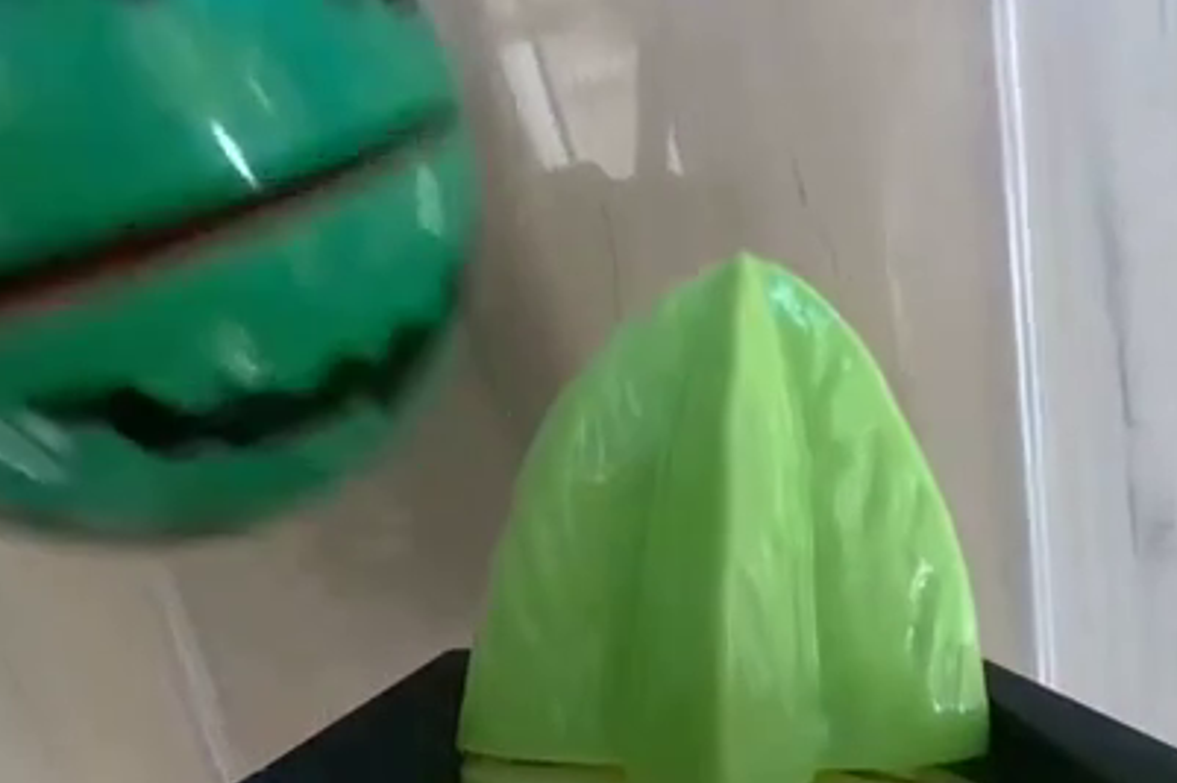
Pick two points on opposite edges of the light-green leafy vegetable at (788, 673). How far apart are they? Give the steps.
Actual size ≈ 4.5 cm
Edge pixels: (478, 640), (986, 694)
Apparent size = √((986 − 478)² + (694 − 640)²) = 511 px
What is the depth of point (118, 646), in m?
0.131
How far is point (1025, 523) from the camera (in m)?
0.125
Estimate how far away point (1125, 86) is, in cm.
11.0
